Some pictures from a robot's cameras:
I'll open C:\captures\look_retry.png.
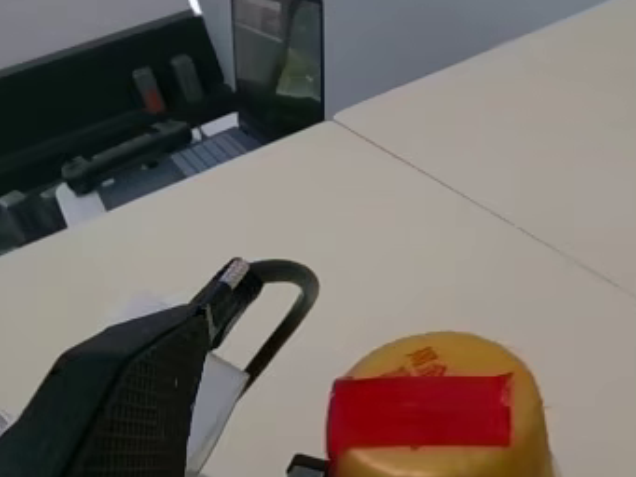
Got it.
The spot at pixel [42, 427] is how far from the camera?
about 6.8 centimetres
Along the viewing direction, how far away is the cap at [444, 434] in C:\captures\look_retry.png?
about 8.6 centimetres
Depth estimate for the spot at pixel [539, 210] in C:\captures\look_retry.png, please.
about 45.4 centimetres
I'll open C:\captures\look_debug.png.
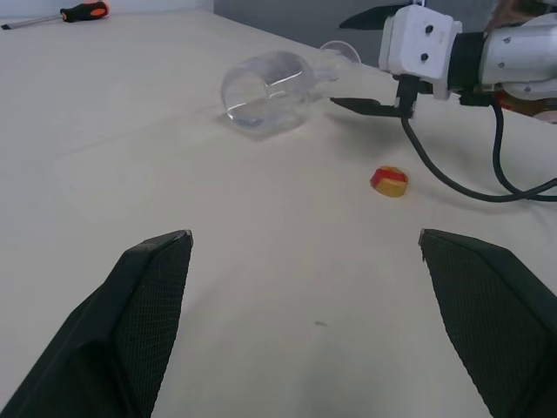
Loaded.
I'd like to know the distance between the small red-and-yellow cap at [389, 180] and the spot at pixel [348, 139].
about 9.0 centimetres
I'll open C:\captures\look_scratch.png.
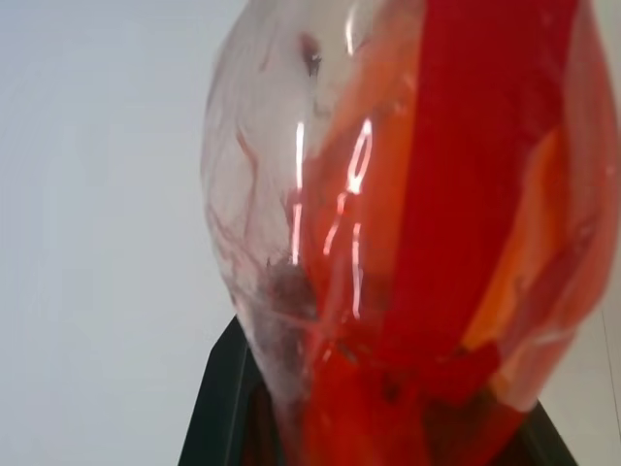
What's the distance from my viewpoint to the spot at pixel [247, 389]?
about 6.4 centimetres
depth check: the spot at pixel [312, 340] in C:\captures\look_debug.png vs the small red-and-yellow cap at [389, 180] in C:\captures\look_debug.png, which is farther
the small red-and-yellow cap at [389, 180] in C:\captures\look_debug.png
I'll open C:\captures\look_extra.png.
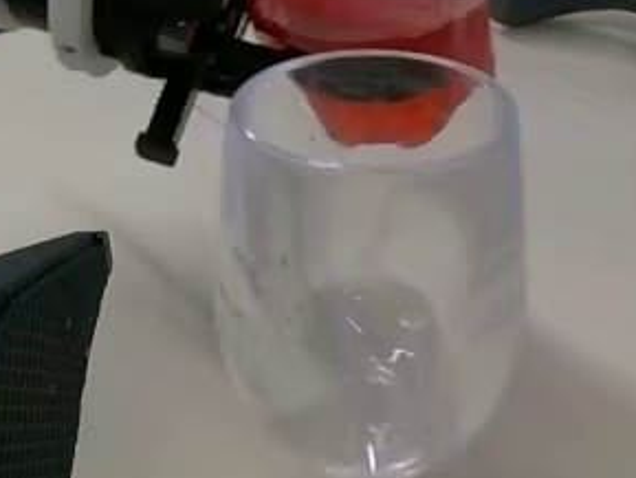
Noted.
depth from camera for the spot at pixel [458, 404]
about 17.9 centimetres
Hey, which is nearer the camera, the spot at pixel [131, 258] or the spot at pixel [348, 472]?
the spot at pixel [348, 472]
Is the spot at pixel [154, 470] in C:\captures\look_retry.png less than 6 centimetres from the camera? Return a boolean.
false
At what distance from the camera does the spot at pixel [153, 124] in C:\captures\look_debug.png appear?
about 32.9 centimetres
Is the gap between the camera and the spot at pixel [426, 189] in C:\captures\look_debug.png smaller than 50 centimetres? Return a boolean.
true
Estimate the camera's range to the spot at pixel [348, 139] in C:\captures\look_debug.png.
about 35.9 centimetres
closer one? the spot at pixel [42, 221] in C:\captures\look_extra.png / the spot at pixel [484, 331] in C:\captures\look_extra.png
the spot at pixel [484, 331] in C:\captures\look_extra.png
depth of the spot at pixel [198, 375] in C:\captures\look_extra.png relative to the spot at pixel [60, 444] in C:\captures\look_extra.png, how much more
about 26.3 centimetres
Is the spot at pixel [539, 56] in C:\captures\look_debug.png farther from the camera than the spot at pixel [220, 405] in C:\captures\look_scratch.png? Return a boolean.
true
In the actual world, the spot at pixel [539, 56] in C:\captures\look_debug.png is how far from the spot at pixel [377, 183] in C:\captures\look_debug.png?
about 14.2 centimetres
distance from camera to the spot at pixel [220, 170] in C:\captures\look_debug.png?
about 28.4 centimetres
